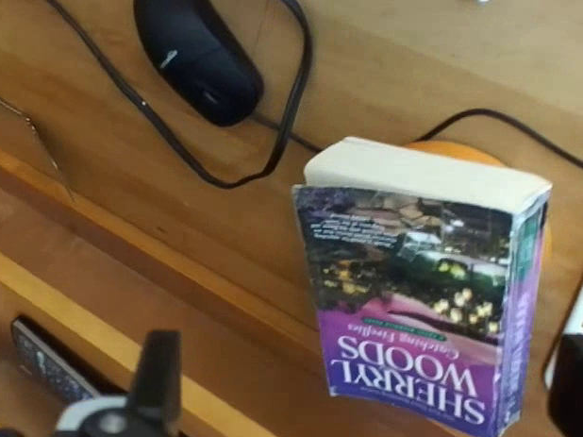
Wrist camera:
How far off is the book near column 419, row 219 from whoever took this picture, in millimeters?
316 mm
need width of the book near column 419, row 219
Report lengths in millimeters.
113 mm
